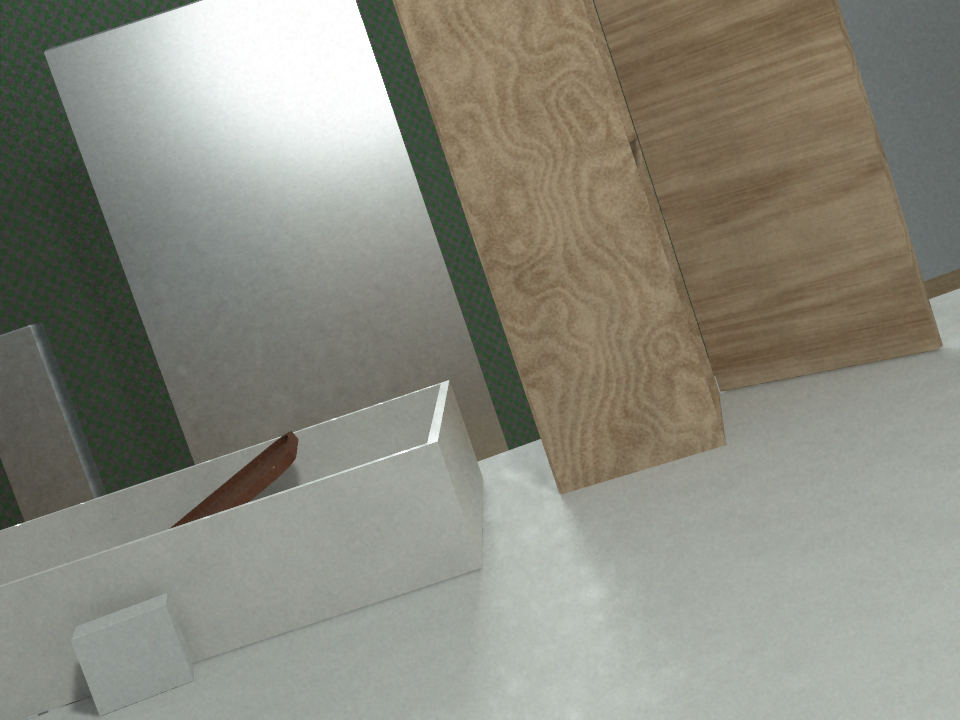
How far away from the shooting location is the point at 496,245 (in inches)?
60.00

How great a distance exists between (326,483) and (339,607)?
113 millimetres

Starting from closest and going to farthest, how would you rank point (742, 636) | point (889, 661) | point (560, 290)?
point (889, 661) < point (742, 636) < point (560, 290)

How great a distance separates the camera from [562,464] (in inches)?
61.08

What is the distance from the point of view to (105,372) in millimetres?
4621

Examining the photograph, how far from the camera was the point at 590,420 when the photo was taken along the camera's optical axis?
5.054ft

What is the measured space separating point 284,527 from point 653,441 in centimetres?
39.1

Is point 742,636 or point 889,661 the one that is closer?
point 889,661

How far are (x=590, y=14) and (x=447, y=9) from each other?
300 millimetres

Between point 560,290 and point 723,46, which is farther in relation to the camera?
point 723,46

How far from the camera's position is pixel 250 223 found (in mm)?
3467

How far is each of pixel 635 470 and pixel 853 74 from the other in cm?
46.6

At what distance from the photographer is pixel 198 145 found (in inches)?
135.41

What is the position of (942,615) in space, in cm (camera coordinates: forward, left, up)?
(90.5, -27.1, -15.0)

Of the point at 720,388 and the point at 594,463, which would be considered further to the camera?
the point at 720,388

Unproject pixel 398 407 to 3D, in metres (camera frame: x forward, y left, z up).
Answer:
(1.747, 0.092, -0.054)

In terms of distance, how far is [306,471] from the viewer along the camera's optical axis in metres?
1.757

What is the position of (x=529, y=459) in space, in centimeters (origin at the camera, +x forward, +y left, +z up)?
(179.3, -5.7, -11.5)

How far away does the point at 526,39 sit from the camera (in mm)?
1488

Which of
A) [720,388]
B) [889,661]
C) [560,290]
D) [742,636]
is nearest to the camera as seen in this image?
[889,661]

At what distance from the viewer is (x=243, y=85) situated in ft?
11.291

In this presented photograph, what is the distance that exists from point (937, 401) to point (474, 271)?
13.882 feet

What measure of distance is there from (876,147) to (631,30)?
31.1 cm
